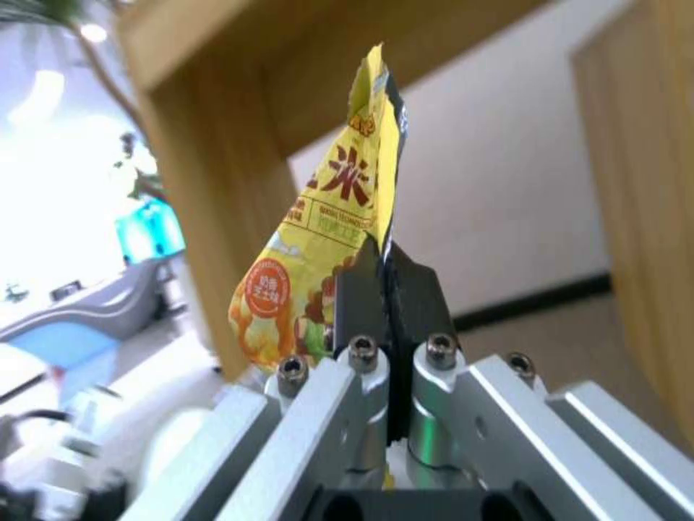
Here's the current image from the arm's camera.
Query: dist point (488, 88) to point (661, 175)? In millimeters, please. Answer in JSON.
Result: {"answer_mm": 672}
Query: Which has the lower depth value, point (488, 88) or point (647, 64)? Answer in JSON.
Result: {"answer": "point (647, 64)"}
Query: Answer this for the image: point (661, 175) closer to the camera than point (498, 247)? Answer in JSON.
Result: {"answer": true}
